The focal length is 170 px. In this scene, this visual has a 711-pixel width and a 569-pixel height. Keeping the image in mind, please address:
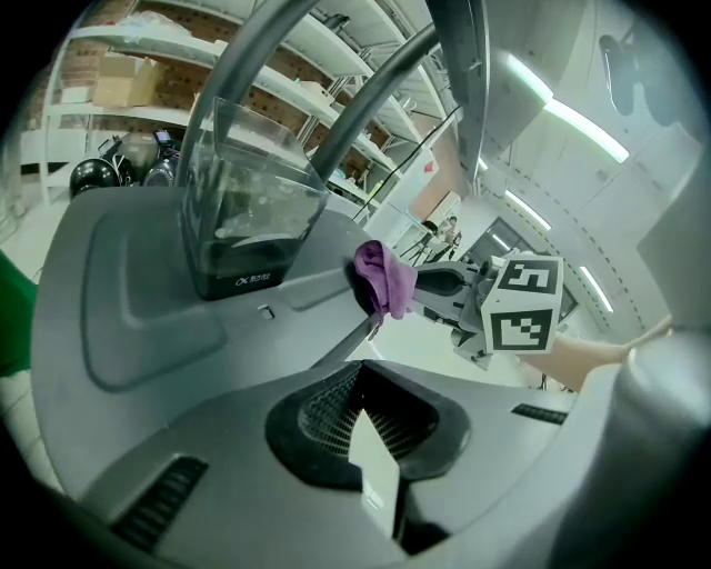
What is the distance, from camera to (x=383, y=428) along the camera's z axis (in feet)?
0.264

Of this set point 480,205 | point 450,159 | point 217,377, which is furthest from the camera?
point 480,205

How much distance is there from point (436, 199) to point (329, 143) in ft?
13.840

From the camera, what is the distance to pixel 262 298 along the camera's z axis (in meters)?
0.119

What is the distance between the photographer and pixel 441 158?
8.515 feet

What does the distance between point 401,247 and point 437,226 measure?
4.695 ft

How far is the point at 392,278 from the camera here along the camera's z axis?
19.5 centimetres

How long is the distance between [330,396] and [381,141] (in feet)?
8.493

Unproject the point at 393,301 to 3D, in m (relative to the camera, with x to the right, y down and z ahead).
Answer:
(0.042, 0.024, 0.194)

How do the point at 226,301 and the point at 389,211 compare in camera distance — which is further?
the point at 389,211

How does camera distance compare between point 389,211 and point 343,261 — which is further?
point 389,211

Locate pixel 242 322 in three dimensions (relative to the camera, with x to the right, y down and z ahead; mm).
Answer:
(-76, 28, 96)

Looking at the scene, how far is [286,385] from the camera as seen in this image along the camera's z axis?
7.2 centimetres

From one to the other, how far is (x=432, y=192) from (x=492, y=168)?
1.497 m

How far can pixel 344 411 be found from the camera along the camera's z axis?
83 mm

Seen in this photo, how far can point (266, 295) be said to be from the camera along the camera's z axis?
0.402ft

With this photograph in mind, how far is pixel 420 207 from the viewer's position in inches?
137.13
